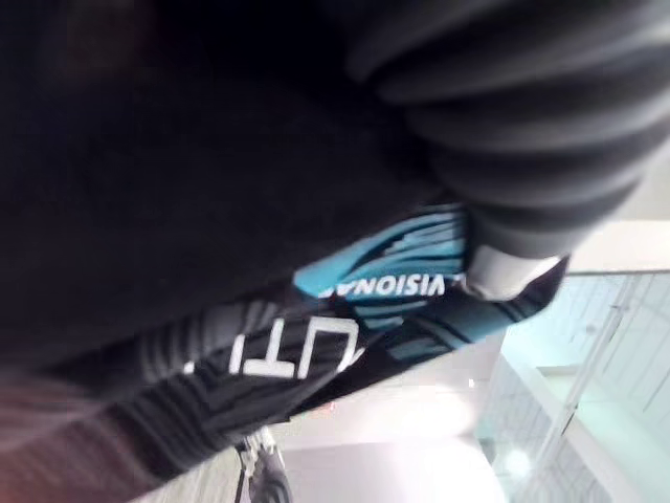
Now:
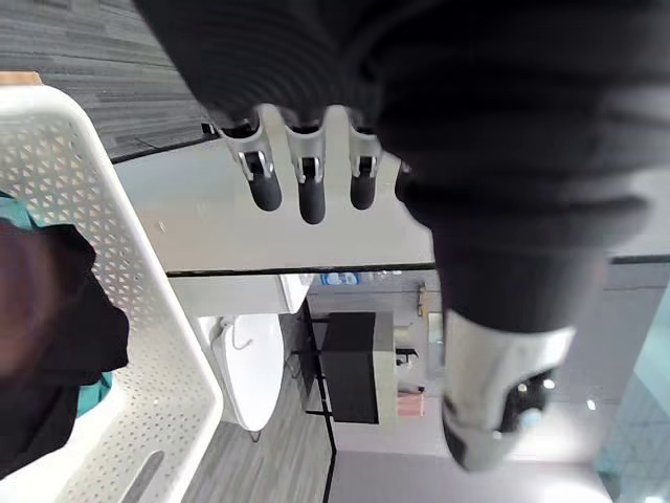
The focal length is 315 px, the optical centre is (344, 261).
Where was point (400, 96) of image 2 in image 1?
on the gripper
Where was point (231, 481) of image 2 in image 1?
out of view
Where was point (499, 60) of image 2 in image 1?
on the gripper
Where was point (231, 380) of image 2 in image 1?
hidden
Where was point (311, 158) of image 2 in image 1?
moved
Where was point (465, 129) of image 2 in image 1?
on the gripper
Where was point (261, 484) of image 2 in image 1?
out of view
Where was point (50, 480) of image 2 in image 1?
out of view
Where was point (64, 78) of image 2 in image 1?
out of view
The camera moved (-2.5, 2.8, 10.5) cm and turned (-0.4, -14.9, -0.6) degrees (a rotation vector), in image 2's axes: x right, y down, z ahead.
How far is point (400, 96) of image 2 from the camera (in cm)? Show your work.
Same point in image 1: it moves with the camera, so can't triangulate
Depth by eye ≈ 4.7 cm
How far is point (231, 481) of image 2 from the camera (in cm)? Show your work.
Same point in image 1: out of view, so can't triangulate
Depth by eye ≈ 142.2 cm
